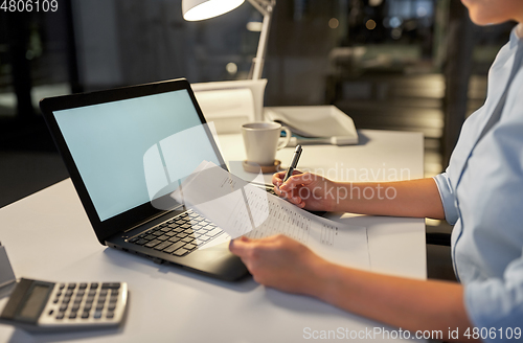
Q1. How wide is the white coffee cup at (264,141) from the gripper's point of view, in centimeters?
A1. 10.4 cm

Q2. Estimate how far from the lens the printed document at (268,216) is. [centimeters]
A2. 99.1 cm

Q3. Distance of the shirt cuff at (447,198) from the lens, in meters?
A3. 1.067 m

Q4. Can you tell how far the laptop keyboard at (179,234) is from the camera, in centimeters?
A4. 95.4 cm

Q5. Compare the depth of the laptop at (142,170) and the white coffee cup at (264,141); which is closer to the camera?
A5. the laptop

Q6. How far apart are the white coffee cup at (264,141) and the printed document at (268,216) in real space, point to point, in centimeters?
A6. 36.9 cm

